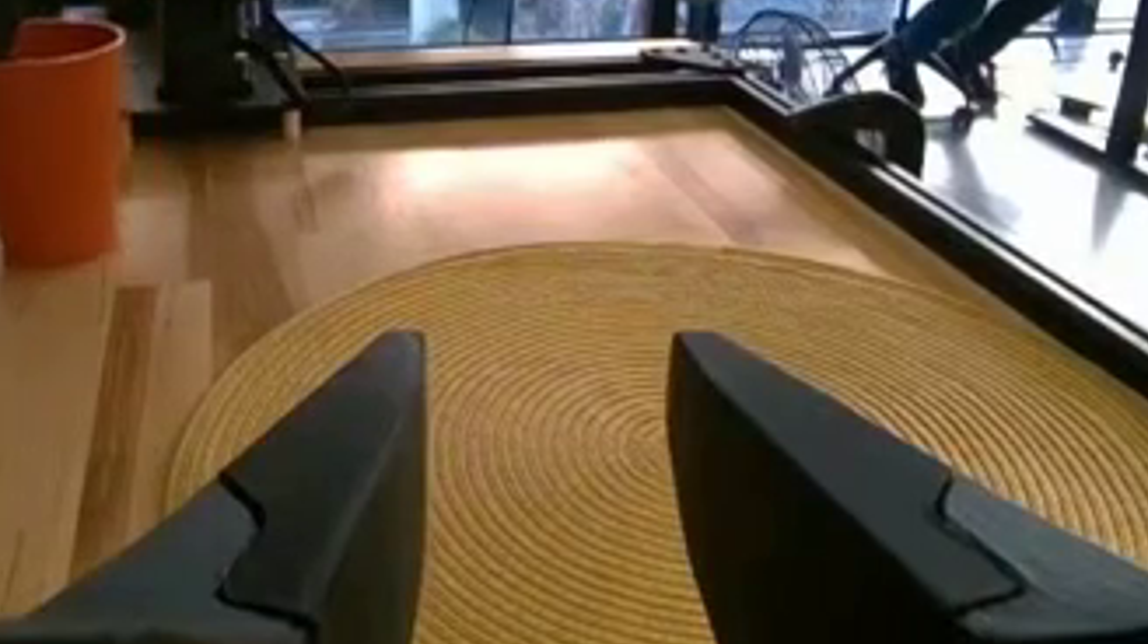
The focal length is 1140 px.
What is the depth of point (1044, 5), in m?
3.325
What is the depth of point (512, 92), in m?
0.778
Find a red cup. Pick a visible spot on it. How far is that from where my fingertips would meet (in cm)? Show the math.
Where the fingertips would meet: pixel (568, 378), depth ≈ 10.9 cm
Red cup: pixel (40, 103), depth ≈ 50.2 cm
Forward = object depth - fingertip depth = 50.2 - 10.9 = 39.3 cm
Right of the fingertips ≈ -19.5 cm
Down from the fingertips ≈ -5.5 cm
Total distance = sqrt(forward^2 + right^2 + down^2) = sqrt(39.3^2 + (-19.5)^2 + (-5.5)^2) = 44.2 cm
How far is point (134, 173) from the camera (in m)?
0.659
